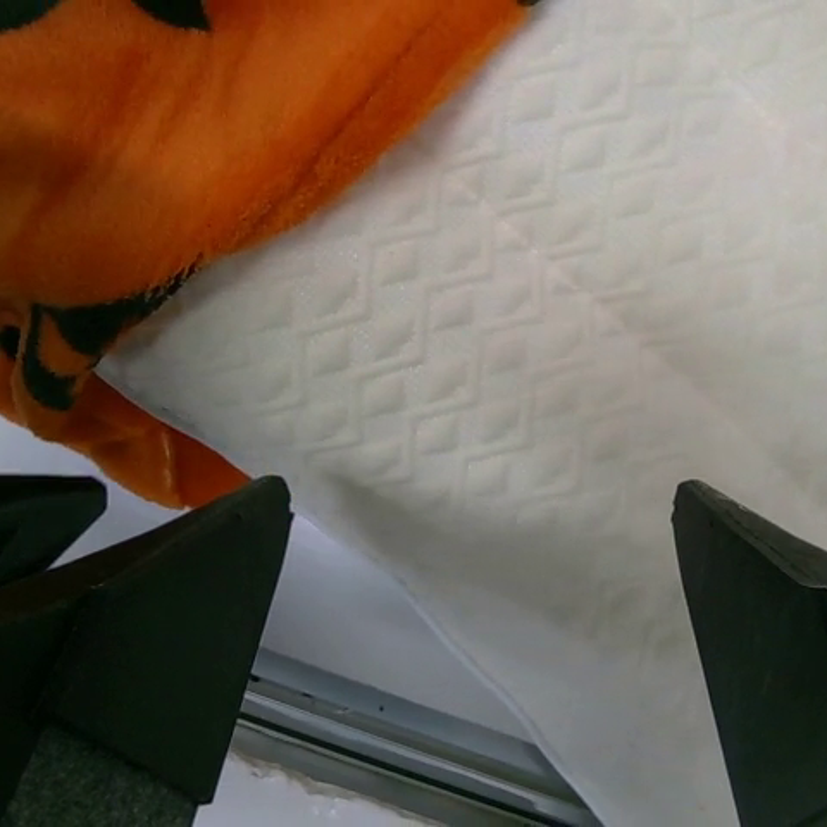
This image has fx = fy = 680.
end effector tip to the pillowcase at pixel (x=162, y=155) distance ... 10 centimetres
